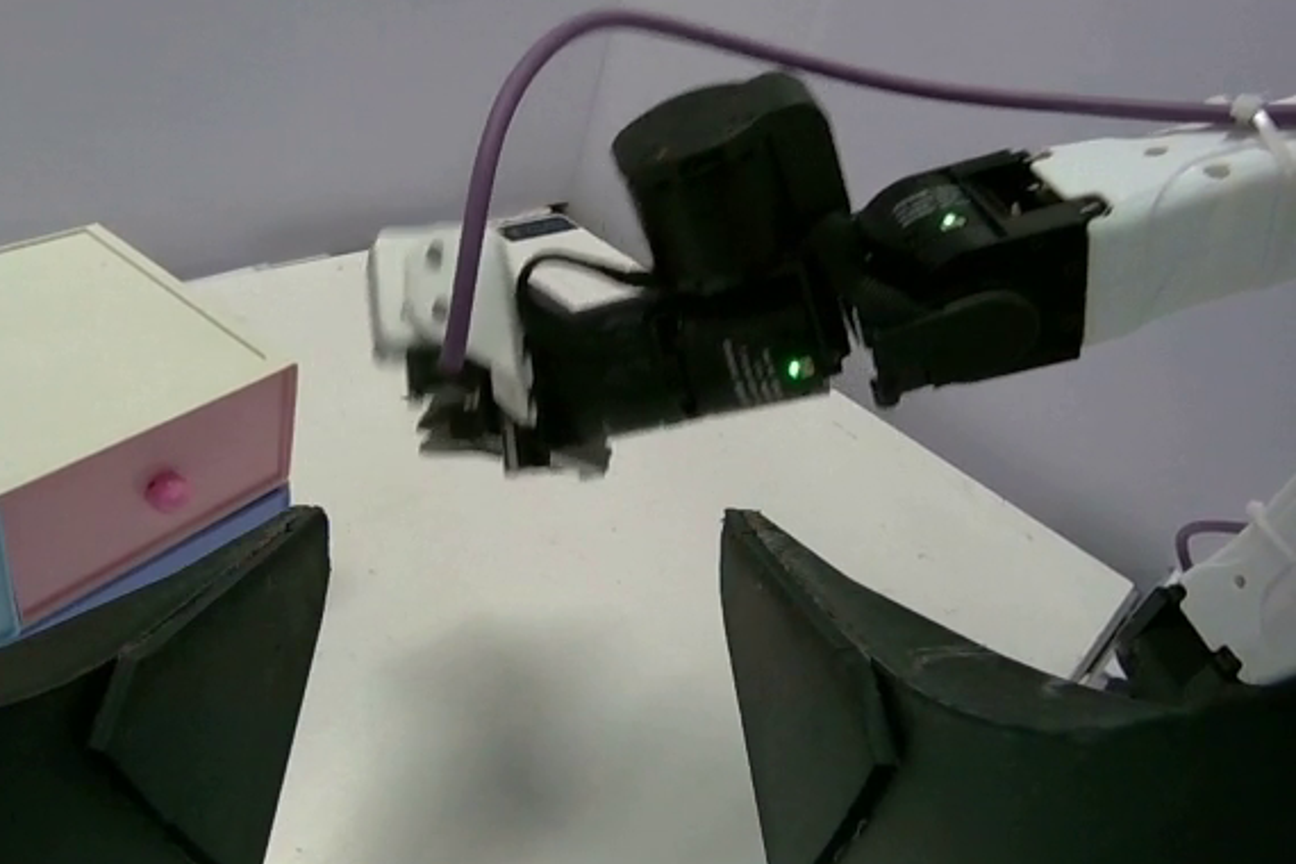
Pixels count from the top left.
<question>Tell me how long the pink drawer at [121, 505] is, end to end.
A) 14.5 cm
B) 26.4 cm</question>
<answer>A</answer>
